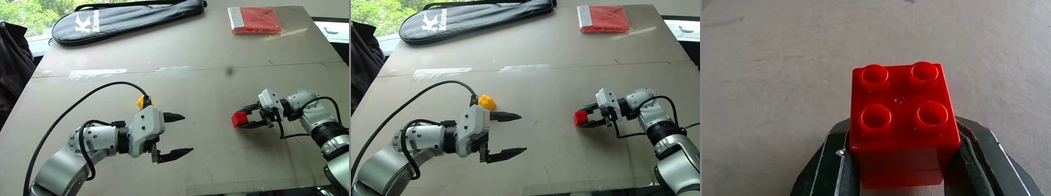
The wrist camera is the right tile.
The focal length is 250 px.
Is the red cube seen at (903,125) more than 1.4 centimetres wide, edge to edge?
Yes.
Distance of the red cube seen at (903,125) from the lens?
Relative to the camera, the red cube seen at (903,125) sits at a depth of 72 millimetres.
